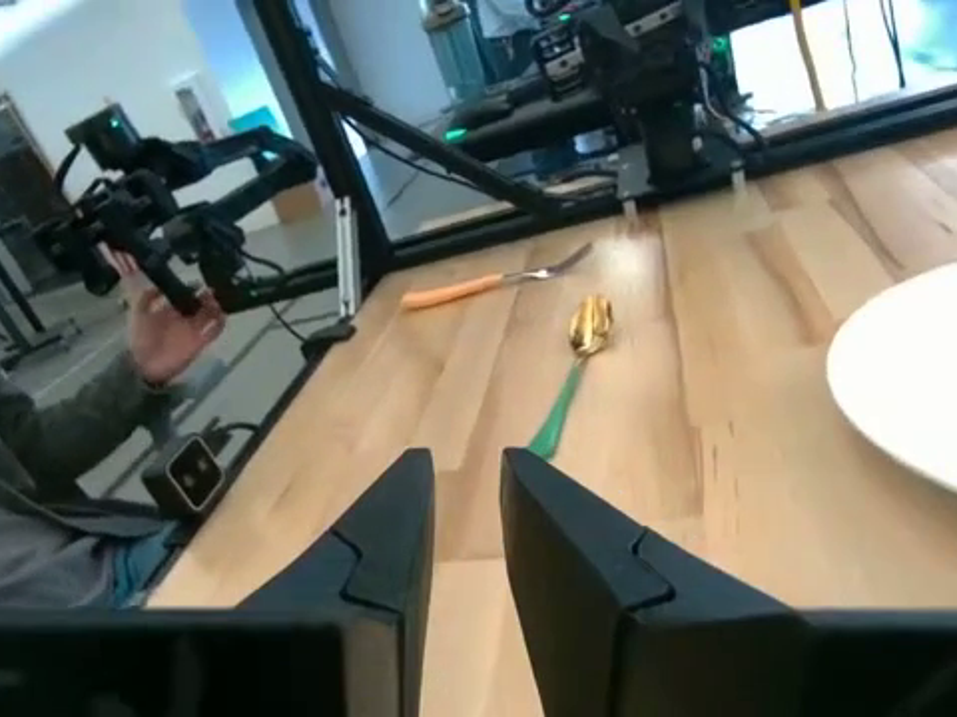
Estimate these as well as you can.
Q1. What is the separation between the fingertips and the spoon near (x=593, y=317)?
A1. About 15.9in

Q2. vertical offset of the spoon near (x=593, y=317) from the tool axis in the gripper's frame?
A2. Down by 3.4in

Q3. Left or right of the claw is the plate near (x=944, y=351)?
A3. Right

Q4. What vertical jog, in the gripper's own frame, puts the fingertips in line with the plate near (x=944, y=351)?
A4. Down by 2.3in

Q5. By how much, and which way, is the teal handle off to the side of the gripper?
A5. Right by 2.8in

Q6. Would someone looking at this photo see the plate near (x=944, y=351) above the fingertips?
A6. Yes

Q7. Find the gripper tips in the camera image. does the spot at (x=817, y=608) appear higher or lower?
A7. Lower

